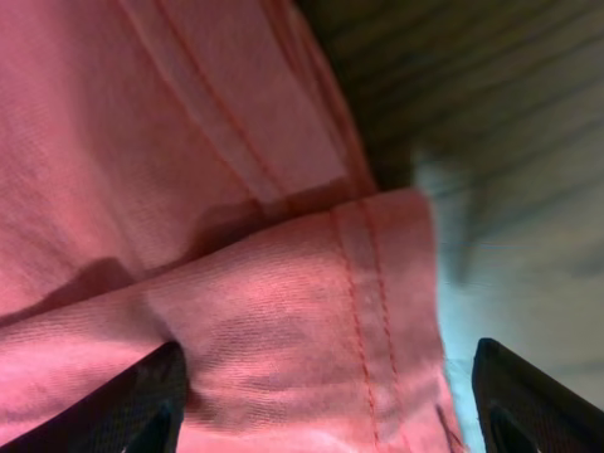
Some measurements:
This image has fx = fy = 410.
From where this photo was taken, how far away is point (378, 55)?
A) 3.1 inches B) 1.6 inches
A) 3.1 inches
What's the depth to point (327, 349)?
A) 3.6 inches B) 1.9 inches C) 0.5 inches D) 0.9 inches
A) 3.6 inches
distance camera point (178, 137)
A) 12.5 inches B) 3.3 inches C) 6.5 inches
B) 3.3 inches
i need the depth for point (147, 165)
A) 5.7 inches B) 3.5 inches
B) 3.5 inches
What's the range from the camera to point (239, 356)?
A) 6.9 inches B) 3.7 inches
B) 3.7 inches
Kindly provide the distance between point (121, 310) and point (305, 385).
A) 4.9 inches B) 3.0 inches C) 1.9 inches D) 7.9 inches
C) 1.9 inches
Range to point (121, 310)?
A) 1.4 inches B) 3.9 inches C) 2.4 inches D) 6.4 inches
B) 3.9 inches
